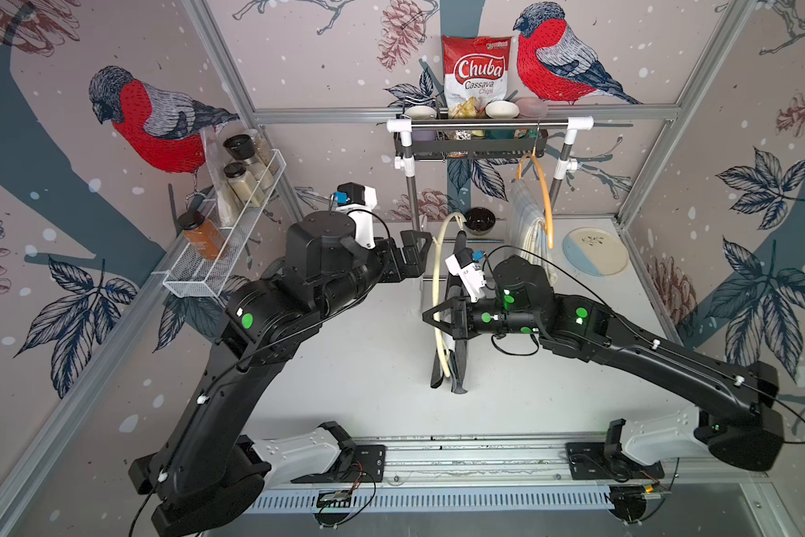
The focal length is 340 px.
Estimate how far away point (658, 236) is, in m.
1.097
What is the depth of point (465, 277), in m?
0.566
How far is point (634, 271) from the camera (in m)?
1.102
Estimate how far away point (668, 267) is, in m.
1.038
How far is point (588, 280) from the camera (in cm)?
107.5
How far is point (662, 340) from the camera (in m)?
0.451
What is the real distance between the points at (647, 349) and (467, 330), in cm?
24.1
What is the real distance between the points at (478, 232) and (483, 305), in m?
0.626
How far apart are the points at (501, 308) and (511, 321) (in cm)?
2.8
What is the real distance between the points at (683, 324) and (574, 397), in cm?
42.1
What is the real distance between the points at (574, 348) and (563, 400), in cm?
47.3
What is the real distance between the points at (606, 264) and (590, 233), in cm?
13.8
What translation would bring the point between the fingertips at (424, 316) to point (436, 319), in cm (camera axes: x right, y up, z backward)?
2.2, -0.3, 0.9
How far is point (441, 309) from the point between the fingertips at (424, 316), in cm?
4.7
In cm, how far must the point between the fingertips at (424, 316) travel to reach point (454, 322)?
7.1
